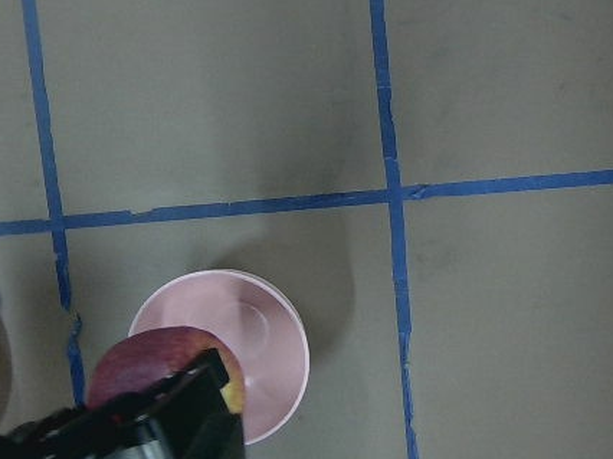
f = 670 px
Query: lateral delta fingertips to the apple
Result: 15.2 centimetres to the left
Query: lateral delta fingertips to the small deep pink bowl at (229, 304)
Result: 13.5 centimetres to the left
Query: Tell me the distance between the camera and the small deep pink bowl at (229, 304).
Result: about 48.6 centimetres
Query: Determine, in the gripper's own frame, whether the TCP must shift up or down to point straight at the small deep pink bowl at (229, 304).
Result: down
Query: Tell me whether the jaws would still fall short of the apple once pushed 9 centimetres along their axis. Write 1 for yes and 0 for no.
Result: 1
